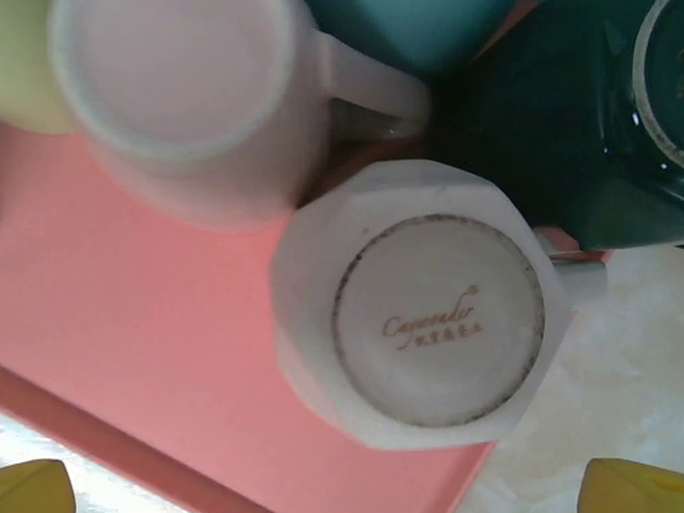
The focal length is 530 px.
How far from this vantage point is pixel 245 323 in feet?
0.72

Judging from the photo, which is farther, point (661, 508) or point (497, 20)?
point (497, 20)

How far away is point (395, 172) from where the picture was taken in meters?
0.12

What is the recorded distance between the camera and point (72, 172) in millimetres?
211

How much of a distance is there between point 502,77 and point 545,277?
0.07 meters

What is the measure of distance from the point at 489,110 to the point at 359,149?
6.4 centimetres

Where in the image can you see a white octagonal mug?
[431, 308]

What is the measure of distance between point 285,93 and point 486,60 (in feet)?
0.26

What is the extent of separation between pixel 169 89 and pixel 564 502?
0.24 metres

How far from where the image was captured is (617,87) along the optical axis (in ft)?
0.38

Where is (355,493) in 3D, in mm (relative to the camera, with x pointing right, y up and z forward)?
(6, -103, 223)

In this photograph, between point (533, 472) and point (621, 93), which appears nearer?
point (621, 93)

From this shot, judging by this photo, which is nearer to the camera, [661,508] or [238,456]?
[661,508]

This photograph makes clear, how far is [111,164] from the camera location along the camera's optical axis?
0.409 feet

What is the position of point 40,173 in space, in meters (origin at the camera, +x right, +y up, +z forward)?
(-0.122, 0.034, 0.210)

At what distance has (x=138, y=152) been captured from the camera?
0.11 m

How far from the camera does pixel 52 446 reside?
0.21 metres

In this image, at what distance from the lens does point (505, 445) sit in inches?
9.12
